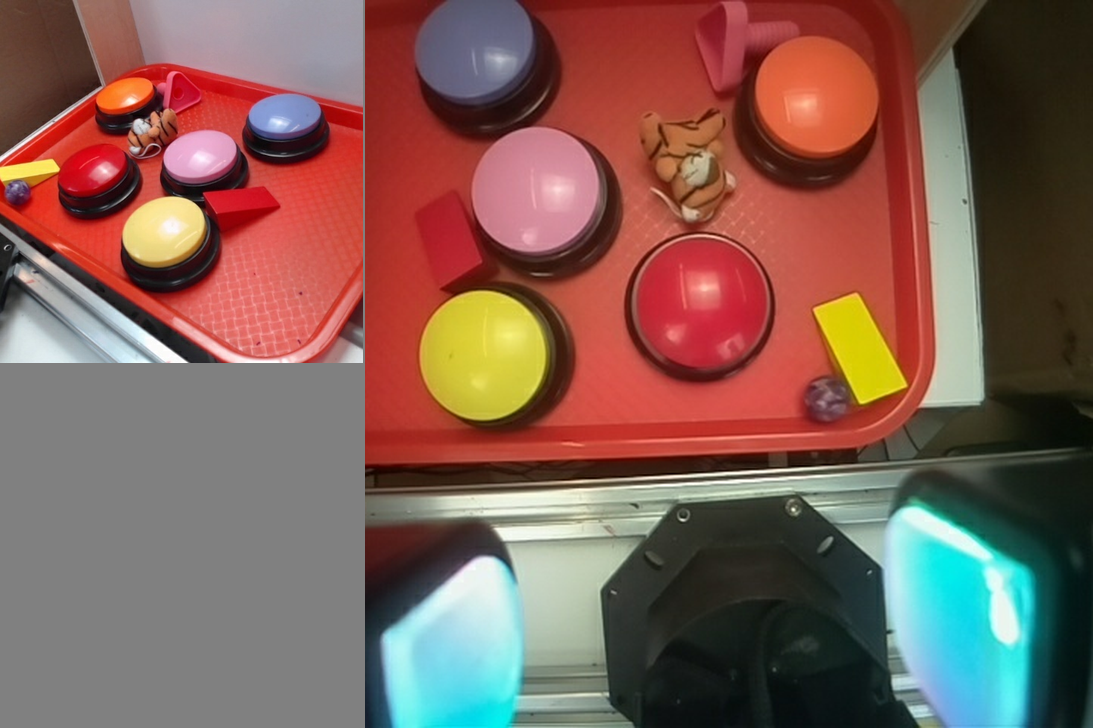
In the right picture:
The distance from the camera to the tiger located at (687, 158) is 27.6 cm.
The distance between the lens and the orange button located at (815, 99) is 27.8 cm.
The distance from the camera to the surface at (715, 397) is 30.2 cm.
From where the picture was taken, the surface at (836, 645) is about 19.6 cm away.
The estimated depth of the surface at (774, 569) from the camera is 23.4 cm.
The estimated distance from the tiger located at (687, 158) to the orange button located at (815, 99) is 7.9 cm.
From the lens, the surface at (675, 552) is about 26.7 cm away.
